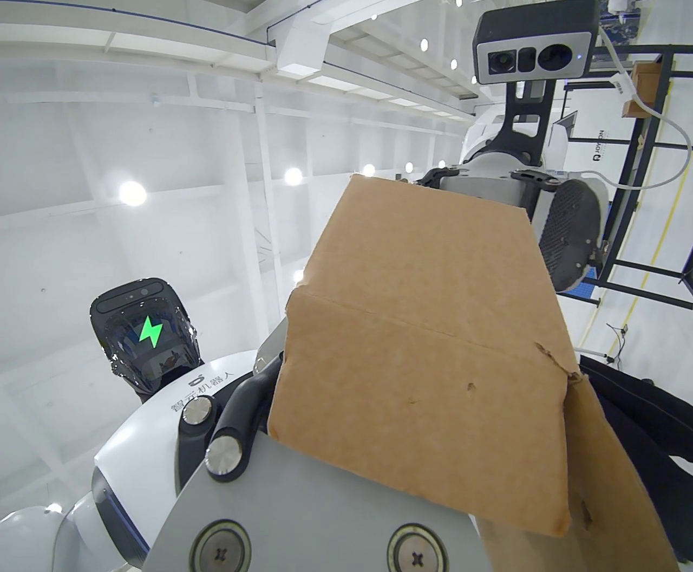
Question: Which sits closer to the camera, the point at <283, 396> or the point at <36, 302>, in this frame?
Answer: point at <283, 396>

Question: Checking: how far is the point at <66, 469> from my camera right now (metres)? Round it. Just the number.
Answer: 3.2

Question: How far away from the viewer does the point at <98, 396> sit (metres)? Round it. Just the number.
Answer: 3.3

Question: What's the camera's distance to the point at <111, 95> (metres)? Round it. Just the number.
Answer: 2.5

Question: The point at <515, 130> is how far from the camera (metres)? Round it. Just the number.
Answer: 0.2

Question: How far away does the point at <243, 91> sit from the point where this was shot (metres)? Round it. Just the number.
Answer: 3.3

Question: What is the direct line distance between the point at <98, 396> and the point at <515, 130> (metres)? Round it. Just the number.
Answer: 4.7

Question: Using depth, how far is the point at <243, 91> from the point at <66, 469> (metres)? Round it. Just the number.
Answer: 5.5

